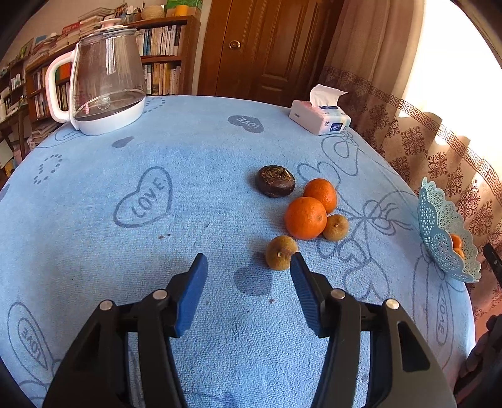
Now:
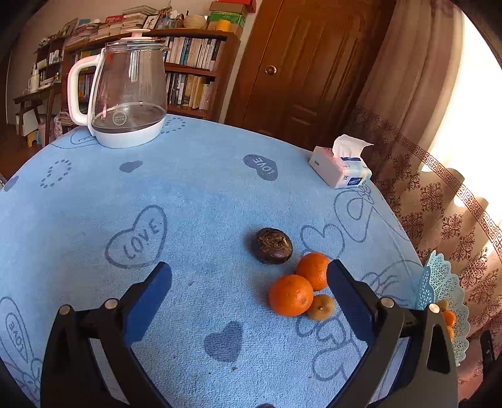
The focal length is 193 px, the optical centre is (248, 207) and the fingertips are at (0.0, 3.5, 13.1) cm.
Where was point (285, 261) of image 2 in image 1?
[290, 192]
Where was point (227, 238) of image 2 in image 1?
[232, 181]
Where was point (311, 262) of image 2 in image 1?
[316, 185]
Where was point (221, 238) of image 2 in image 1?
[225, 182]
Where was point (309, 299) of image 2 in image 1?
[323, 217]
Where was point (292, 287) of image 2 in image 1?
[307, 204]
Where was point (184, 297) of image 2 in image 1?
[203, 240]
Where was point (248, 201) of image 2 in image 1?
[242, 149]
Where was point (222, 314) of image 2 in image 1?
[245, 248]
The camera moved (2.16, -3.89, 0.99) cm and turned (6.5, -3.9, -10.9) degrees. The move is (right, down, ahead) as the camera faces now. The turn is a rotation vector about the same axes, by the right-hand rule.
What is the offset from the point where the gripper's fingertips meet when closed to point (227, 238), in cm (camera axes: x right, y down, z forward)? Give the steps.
In image 1: (232, 181)
Lens distortion: small
With the camera's turn undone = (232, 181) rotated by (-6.5, 3.9, 10.9) degrees = (248, 202)
Parallax in y = 202 − 238 = -36 px
Pixels from centre = 202 − 207 = -5 px
Depth = (focal length × move down − pixels from centre × move ahead) ÷ parallax = (193 × (-3.89) − (-5) × 0.99) ÷ (-36) = (-750.77 − (-4.95)) ÷ (-36) = -745.82 ÷ (-36) = 20.7 cm
Right of the camera = (x − centre x) × depth ÷ focal length = (227 − 248) × 20.7 ÷ 193 = -2.3 cm
Down from the camera = (y − centre y) × depth ÷ focal length = (238 − 207) × 20.7 ÷ 193 = 3.3 cm
From the fingertips = (right, down, depth) − fingertips = (-2.3, 3.3, 20.7) − (0.0, 3.5, 13.1) = (-2.3, -0.2, 7.6) cm
If I closed now, would that point be between the fingertips? no
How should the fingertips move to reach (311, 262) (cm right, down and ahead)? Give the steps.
In image 1: (316, 185)
Lens distortion: too large to triangulate
Estimated depth ≈ 17.1 cm
Right of the camera ≈ 5.9 cm
Down from the camera ≈ 5.3 cm
From the fingertips = (right, down, depth) − fingertips = (5.9, 5.3, 17.1) − (0.0, 3.5, 13.1) = (5.9, 1.8, 4.0) cm
If I closed now, would that point be between the fingertips? no
